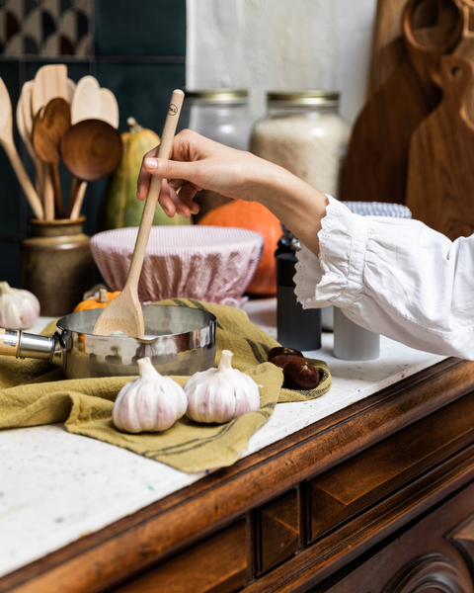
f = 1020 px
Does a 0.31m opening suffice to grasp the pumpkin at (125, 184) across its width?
Yes
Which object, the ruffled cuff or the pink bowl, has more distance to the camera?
The pink bowl
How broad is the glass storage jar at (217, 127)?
About 0.12m
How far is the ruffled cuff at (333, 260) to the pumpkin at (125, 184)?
About 0.51m
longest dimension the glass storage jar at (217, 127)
About 0.23m
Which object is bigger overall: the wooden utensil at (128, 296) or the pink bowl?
The wooden utensil
